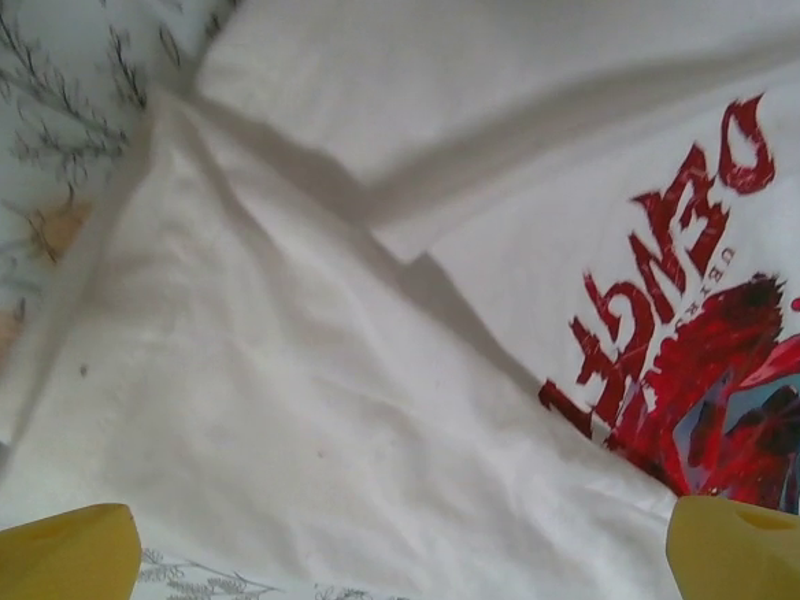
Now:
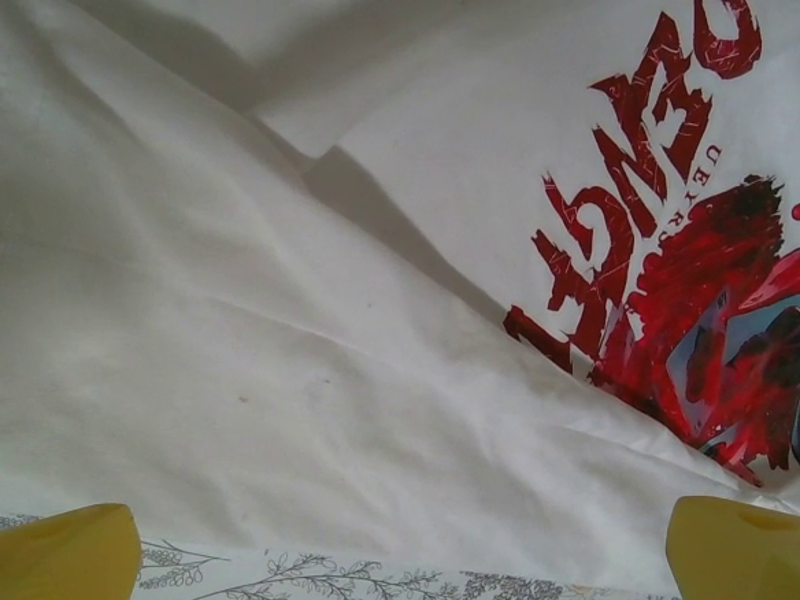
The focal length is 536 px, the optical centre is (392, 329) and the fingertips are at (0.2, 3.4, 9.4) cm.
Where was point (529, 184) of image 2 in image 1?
[571, 279]
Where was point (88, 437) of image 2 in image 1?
[201, 484]
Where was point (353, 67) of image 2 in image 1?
[446, 190]
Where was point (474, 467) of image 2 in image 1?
[502, 520]
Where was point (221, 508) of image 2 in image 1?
[290, 547]
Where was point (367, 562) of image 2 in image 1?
[399, 598]
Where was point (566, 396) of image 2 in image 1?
[587, 461]
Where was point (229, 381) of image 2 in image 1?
[313, 441]
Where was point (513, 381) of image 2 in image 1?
[544, 448]
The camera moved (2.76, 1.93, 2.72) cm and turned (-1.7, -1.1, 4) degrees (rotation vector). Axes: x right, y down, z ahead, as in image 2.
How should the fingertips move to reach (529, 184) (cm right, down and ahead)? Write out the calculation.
Same point in image 1: (571, 279)
Lens distortion: small
Without the rotation = (571, 279) rotated by (1.7, 1.1, -4) degrees = (579, 250)
Parallax in y = 250 - 184 = 66 px
Pixels from centre = 250 - 329 = -79 px
Depth = (focal length * move down - pixels from centre * move ahead) / parallax = (536 * 1.93 - (-79) * 2.72) / 66 = (1034.48 - (-214.88)) / 66 = 1249.36 / 66 = 18.9 cm
Right of the camera = (x - centre x) * depth / focal length = (529 - 392) * 18.9 / 536 = 4.8 cm
Down from the camera = (y - centre y) * depth / focal length = (184 - 329) * 18.9 / 536 = -5.1 cm
From the fingertips = (right, down, depth) - fingertips = (4.8, -5.1, 18.9) - (0.2, 3.4, 9.4) = (4.6, -8.5, 9.5) cm
Between the fingers? no
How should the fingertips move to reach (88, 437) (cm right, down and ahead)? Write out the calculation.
Same point in image 1: (201, 484)
Lens distortion: small
Without the rotation = (201, 484) rotated by (1.7, 1.1, -4) degrees = (225, 478)
Parallax in x = 225 - 88 = 137 px
Pixels from centre = 225 - 392 = -167 px
Depth = (focal length * move right - pixels from centre * move ahead) / parallax = (536 * 2.76 - (-167) * 2.72) / 137 = (1479.36 - (-454.24)) / 137 = 1933.6 / 137 = 14.1 cm
Right of the camera = (x - centre x) * depth / focal length = (88 - 392) * 14.1 / 536 = -8.0 cm
Down from the camera = (y - centre y) * depth / focal length = (437 - 329) * 14.1 / 536 = 2.8 cm
From the fingertips = (right, down, depth) - fingertips = (-8.0, 2.8, 14.1) - (0.2, 3.4, 9.4) = (-8.2, -0.6, 4.7) cm
Between the fingers? no
